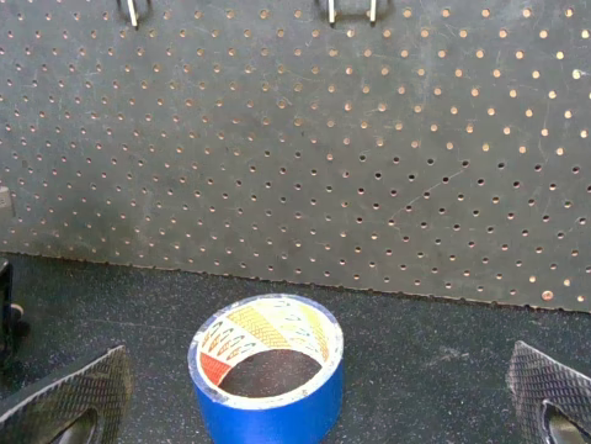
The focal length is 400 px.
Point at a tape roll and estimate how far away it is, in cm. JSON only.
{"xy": [266, 370], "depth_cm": 28.4}
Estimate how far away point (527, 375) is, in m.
0.09
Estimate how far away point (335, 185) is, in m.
0.32
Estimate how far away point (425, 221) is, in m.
0.32
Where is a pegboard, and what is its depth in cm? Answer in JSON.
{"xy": [454, 152], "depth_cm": 29.6}
